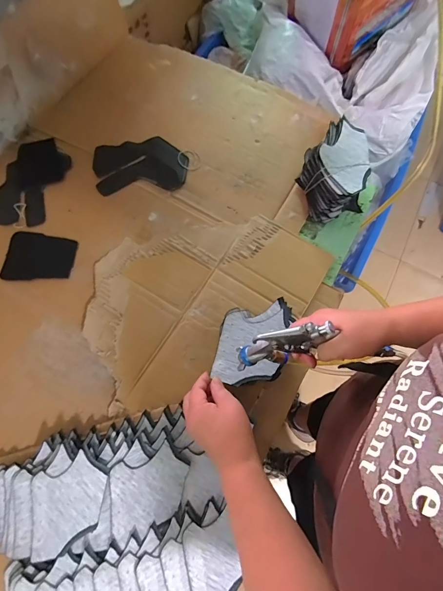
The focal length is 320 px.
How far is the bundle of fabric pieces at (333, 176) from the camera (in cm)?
61.8
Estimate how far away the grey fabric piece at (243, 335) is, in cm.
48.8
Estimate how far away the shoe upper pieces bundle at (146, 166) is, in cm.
66.7
